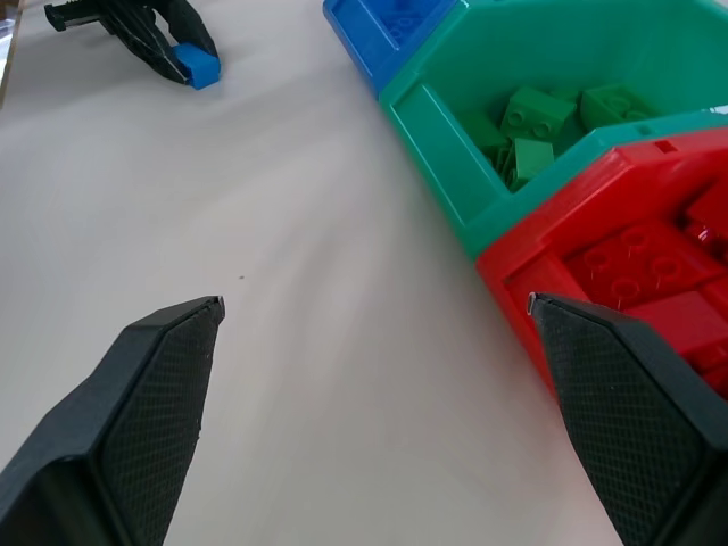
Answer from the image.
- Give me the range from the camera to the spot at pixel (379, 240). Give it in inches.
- Roughly 9.0 inches.
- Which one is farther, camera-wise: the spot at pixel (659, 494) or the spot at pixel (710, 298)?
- The spot at pixel (710, 298).
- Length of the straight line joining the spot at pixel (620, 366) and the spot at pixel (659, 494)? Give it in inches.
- Roughly 0.7 inches.
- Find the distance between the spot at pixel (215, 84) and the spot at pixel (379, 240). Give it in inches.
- Roughly 7.1 inches.
